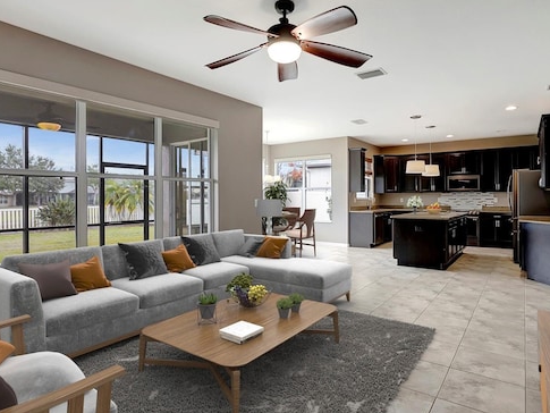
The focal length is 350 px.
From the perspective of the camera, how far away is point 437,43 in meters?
3.47

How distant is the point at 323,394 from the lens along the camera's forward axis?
214 cm

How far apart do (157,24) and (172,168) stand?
1.98 metres

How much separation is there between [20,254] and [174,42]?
2451 mm

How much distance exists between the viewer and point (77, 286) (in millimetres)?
3112

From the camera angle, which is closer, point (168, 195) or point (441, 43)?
point (441, 43)

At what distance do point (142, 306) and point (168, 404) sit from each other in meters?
1.23

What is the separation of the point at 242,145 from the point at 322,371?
3.98 m

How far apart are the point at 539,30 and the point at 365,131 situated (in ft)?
15.8

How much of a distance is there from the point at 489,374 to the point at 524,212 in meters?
4.65

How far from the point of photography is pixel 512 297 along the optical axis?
419 cm

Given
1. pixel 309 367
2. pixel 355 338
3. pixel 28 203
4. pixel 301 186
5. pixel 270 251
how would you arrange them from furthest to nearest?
pixel 301 186 > pixel 270 251 > pixel 28 203 > pixel 355 338 > pixel 309 367

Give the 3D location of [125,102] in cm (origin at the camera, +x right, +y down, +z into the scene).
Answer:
(-174, -121, 412)

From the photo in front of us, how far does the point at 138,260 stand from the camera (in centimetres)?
362

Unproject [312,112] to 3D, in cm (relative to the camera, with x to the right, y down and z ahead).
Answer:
(69, -169, 632)

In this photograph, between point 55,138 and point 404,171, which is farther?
point 404,171

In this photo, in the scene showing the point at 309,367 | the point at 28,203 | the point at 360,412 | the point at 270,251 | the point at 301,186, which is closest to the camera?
the point at 360,412

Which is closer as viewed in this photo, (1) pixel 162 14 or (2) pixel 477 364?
(2) pixel 477 364

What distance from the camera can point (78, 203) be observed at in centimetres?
378

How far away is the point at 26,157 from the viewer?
3.46 meters

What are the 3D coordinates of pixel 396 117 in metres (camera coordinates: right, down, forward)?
(2.33, -1.70, 6.60)

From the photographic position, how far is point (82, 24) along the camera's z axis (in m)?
3.21

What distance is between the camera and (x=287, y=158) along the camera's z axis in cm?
954
